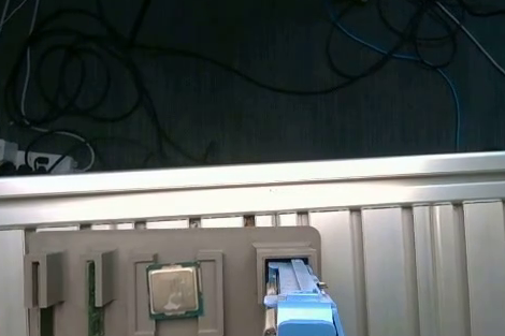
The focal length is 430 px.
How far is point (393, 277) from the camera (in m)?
0.320
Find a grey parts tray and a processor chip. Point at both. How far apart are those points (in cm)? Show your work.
Grey parts tray: pixel (86, 277), depth ~ 27.6 cm
Processor chip: pixel (172, 282), depth ~ 29.2 cm
Difference across the image ~ 5.3 cm
Depth difference = 29.2 - 27.6 = 1.6 cm
Distance = sqrt(difference across the image**2 + depth difference**2) = sqrt(5.3**2 + 1.6**2) = 5.5 cm
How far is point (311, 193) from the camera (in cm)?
32.0
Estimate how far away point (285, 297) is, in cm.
15.3
